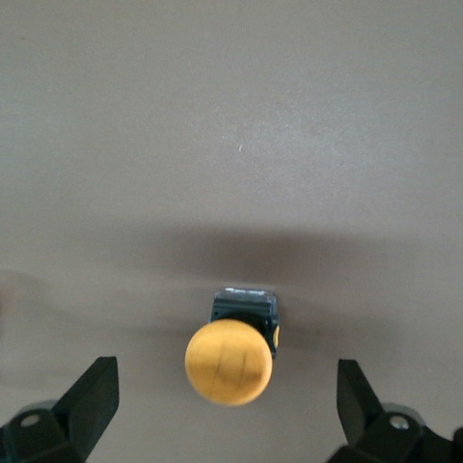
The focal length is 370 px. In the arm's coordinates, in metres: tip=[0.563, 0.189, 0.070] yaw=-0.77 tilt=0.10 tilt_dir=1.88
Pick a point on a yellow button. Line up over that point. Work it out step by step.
Yellow button: pixel (229, 362)
Going straight down, the gripper lands at: (231, 367)
Error right in the image ≈ -0.001 m
Error up in the image ≈ 0.003 m
Image right, in the arm's axes = (cos(yaw), sin(yaw)) = (cos(-0.77), sin(-0.77)) = (0.718, -0.696)
Image up, in the arm's axes = (-sin(yaw), cos(yaw)) = (0.696, 0.718)
Move = error right * image right + error up * image up = -0.001 * (0.718, -0.696) + 0.003 * (0.696, 0.718) = (0.001, 0.003) m
Goal = tip + move = (0.563, 0.189) + (0.001, 0.003) = (0.564, 0.192) m
Distance to move = sqrt(0.001^2 + 0.003^2) = 0.003 m
Lined up before the move (within 0.02 m)? 0.003 < 0.02, so yes
